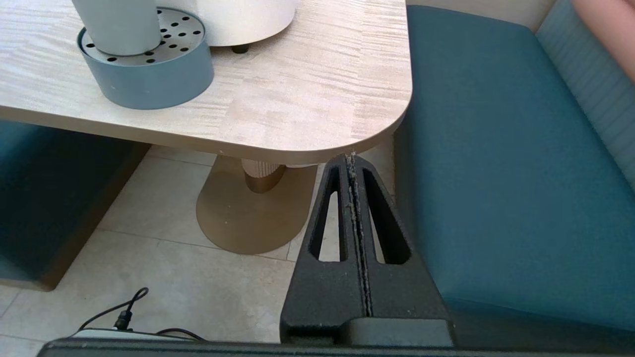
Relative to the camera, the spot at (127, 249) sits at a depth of 96.5 cm.
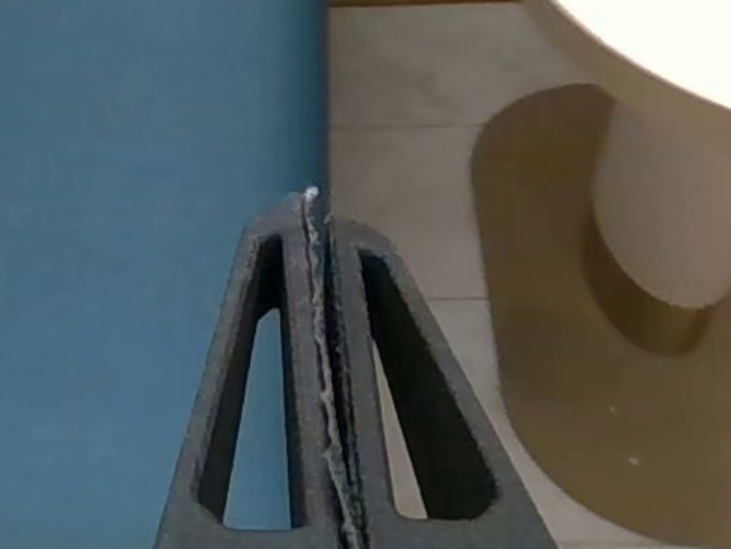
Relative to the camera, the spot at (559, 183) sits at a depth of 137.3 cm.
